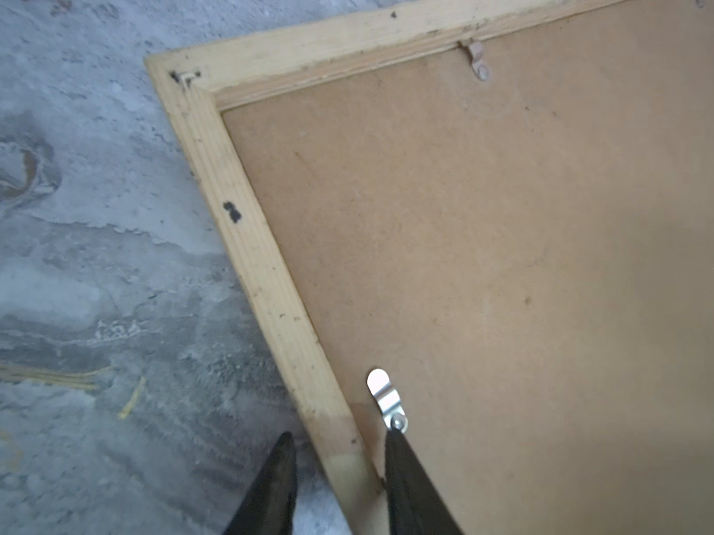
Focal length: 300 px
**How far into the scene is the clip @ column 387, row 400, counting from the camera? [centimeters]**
10.5 cm.

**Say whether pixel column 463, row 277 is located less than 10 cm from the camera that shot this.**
No.

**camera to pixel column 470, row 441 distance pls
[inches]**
4.5 in.

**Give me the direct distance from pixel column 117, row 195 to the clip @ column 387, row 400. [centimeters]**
11.2 cm.

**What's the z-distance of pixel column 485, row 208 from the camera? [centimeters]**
13.3 cm.

